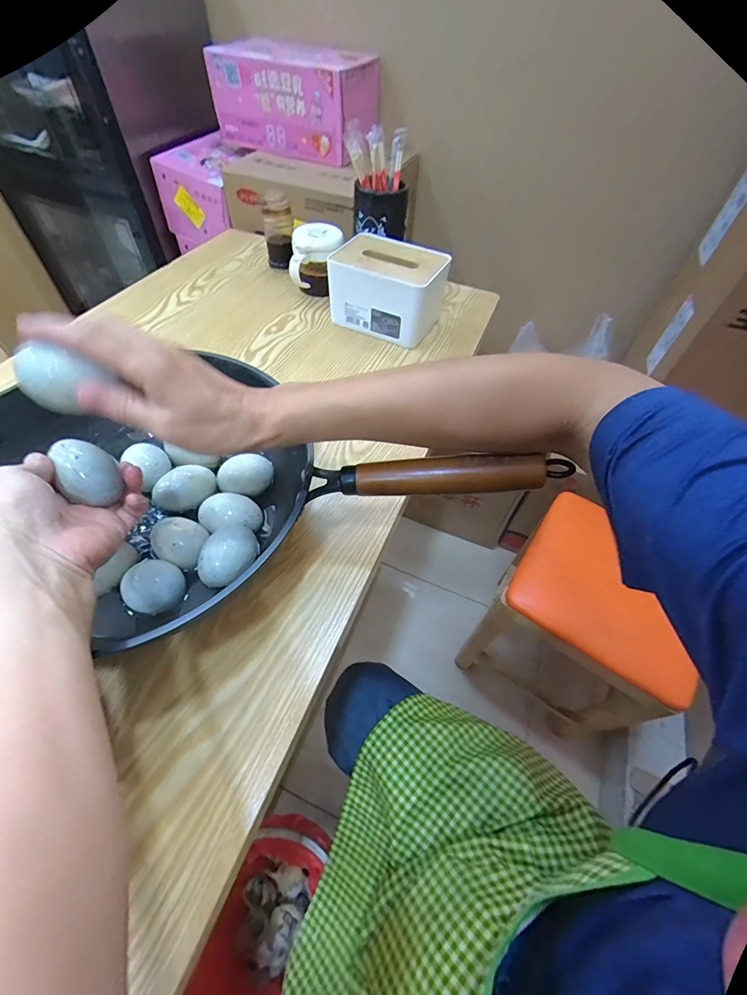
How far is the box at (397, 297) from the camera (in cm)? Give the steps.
Edges: (327, 266), (444, 297)
Real span ~ 19.0 cm
Apparent span = sqrt((444 - 327)**2 + (297 - 266)**2) = 121 px
Focal length ~ 400 px
Distance from the camera = focal length * real span / apparent span = 400 * 19.0 / 121 = 62.8 cm
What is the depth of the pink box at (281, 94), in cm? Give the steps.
Edges: (210, 91), (379, 113)
Real span ~ 35.8 cm
Apparent span = sqrt((379 - 210)**2 + (113 - 91)**2) = 170 px
Distance from the camera = focal length * real span / apparent span = 400 * 35.8 / 170 = 84.2 cm
